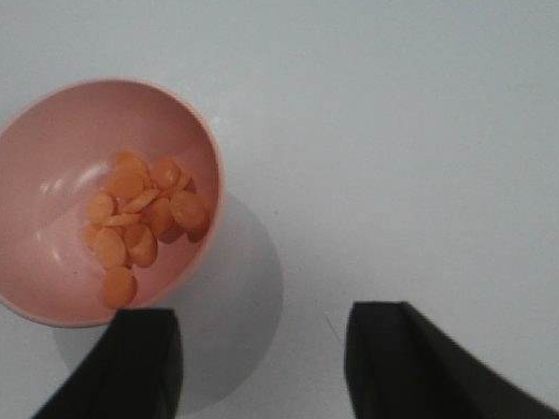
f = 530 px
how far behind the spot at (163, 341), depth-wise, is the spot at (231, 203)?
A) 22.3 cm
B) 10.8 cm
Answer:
A)
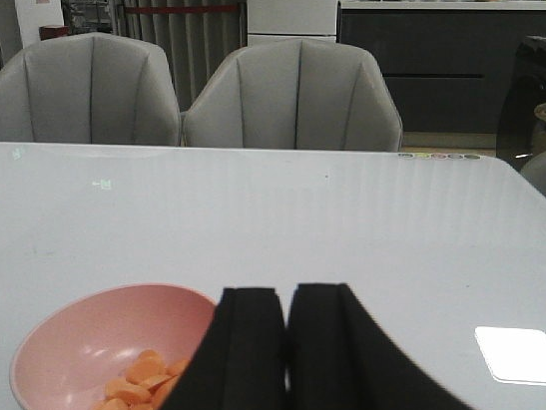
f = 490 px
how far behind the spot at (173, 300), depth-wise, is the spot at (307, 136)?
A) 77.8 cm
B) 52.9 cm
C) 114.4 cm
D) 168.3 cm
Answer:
A)
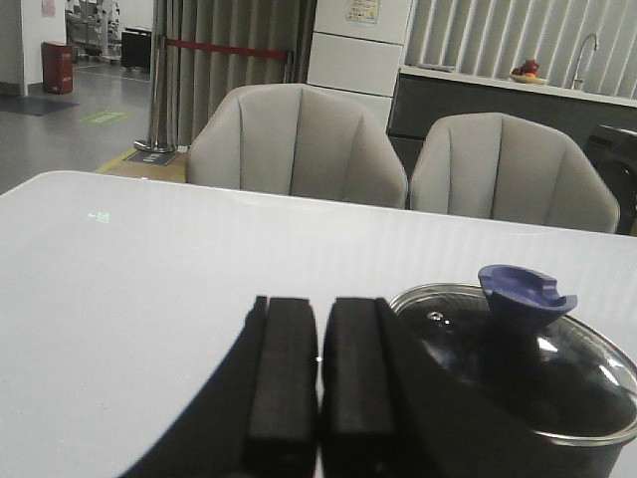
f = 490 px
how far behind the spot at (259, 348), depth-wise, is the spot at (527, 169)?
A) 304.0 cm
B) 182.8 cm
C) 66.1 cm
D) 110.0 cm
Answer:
D)
